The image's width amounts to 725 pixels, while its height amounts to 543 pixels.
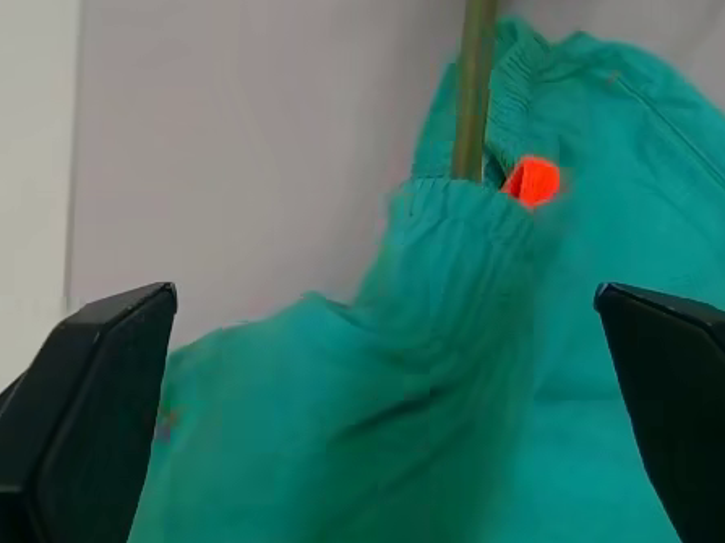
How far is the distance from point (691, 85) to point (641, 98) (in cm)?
2.1

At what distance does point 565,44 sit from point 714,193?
89 millimetres

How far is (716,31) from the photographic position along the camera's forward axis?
0.29 metres

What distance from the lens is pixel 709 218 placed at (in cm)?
25.9

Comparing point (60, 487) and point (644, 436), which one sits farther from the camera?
point (644, 436)

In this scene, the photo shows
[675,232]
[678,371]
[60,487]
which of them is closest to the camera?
[60,487]

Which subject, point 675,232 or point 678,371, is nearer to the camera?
point 678,371

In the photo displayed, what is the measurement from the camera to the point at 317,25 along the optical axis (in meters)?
0.34

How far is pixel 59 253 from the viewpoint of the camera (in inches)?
12.72

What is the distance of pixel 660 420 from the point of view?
0.09 meters

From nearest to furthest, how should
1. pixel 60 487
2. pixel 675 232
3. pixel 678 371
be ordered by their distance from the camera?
pixel 60 487, pixel 678 371, pixel 675 232

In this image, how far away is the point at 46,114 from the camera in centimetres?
36.1

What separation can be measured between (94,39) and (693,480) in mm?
393

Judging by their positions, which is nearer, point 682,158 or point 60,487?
point 60,487

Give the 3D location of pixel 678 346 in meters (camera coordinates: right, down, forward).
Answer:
(0.041, 0.010, 0.084)

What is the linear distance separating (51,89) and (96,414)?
0.36 m

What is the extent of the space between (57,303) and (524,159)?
0.23 metres

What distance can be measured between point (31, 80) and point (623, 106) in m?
0.33

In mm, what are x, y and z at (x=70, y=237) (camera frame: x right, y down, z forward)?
(-153, -18, 325)

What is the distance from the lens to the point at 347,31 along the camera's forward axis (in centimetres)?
32.8

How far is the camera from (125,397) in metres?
0.08

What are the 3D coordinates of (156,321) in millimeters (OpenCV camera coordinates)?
(-30, 7, 91)

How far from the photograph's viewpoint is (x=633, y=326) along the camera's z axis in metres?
0.10
